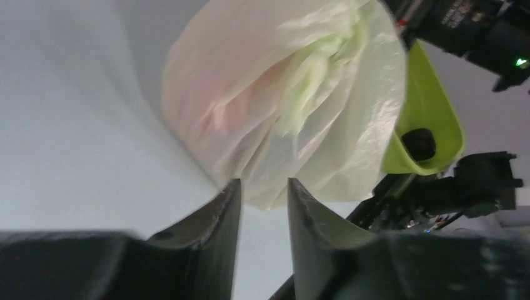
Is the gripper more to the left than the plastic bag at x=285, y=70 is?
Yes
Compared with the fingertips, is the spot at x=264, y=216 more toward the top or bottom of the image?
Bottom
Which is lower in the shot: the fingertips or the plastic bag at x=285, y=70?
The fingertips
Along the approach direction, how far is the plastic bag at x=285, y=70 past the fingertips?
10.8 centimetres
